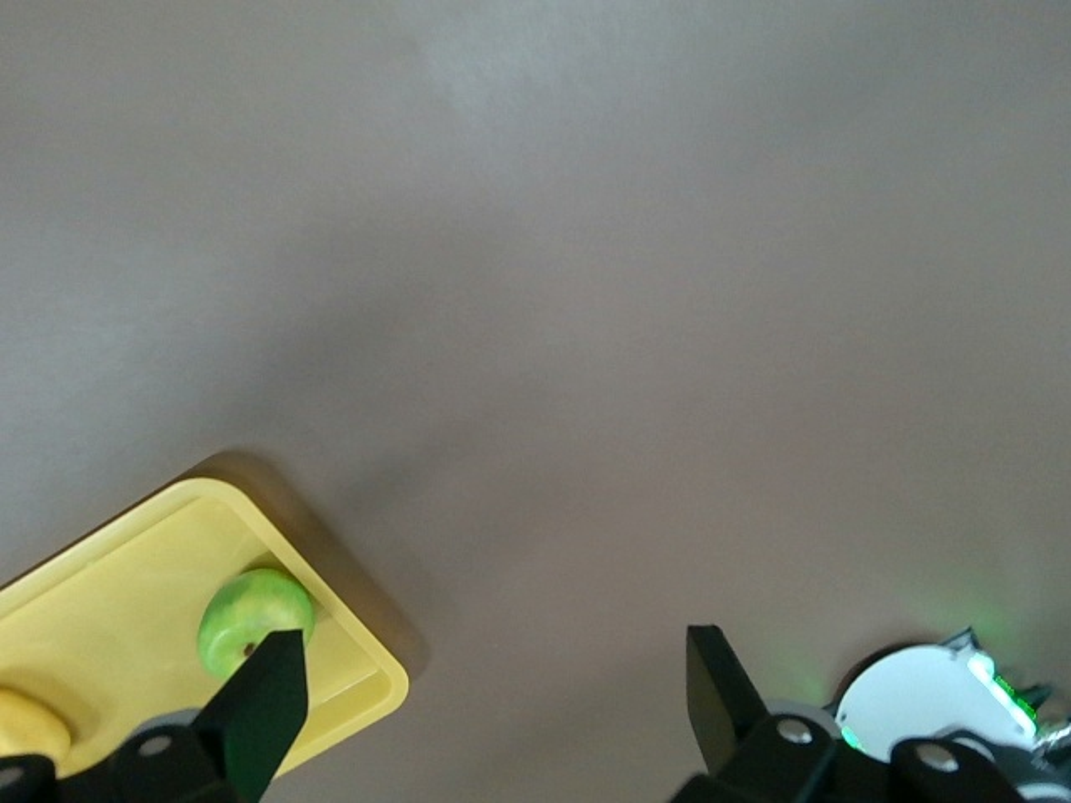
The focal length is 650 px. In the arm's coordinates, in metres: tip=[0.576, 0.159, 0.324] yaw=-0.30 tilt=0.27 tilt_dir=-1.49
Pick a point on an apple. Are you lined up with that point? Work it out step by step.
Apple: pixel (248, 618)
Spot straight below the gripper: (472, 325)
Offset right in the picture ≈ -0.169 m
Offset up in the picture ≈ -0.188 m
Picture right, in the arm's axes = (cos(yaw), sin(yaw)) = (cos(-0.30), sin(-0.30)) = (0.955, -0.296)
Picture up, in the arm's axes = (-sin(yaw), cos(yaw)) = (0.296, 0.955)
Move = offset right × picture right + offset up × picture up = -0.169 × (0.955, -0.296) + (-0.188) × (0.296, 0.955) = (-0.217, -0.130) m
Target = tip + move = (0.576, 0.159) + (-0.217, -0.130) = (0.359, 0.029) m
Length of the move = √((-0.217)² + (-0.130)²) = 0.253 m
Lined up (within 0.02 m)? 0.253 ≥ 0.02, so no
